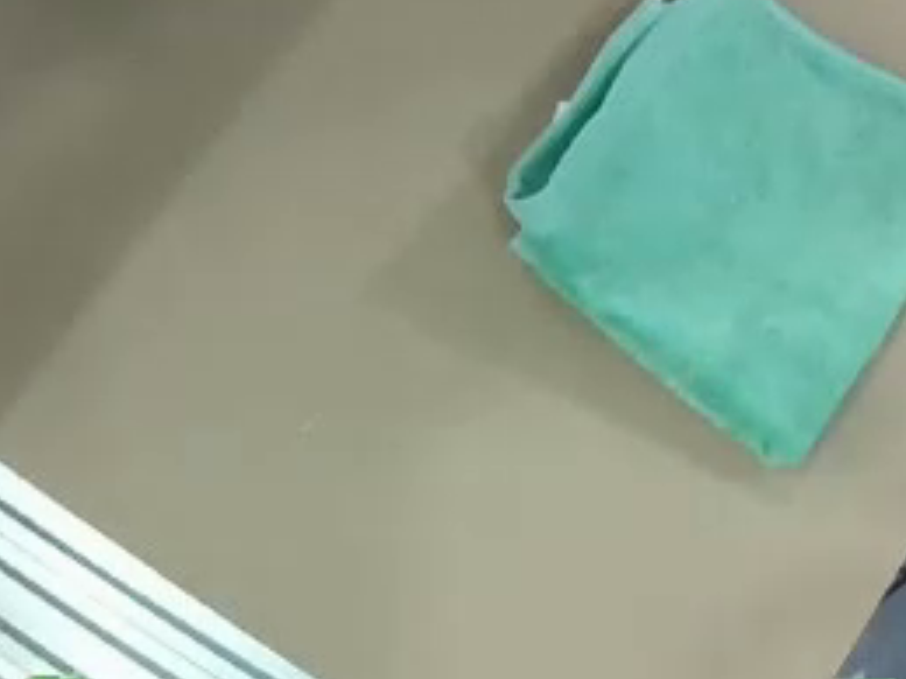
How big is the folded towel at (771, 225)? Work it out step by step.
Real size ≈ 18.0 cm
Endpoints: (575, 94), (900, 312)
Size in pixels = √((900 − 575)² + (312 − 94)²) = 391 px
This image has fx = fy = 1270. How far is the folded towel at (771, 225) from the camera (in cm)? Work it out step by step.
Distance from the camera = focal length × real size / size in pixels = 1270 × 18.0 / 391 = 58.5 cm
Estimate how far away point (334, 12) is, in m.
0.606
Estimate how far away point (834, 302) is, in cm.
56.0
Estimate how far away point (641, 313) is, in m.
0.549
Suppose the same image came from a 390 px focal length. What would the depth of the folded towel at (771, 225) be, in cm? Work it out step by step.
Distance from the camera = focal length × real size / size in pixels = 390 × 18.0 / 391 = 18.0 cm
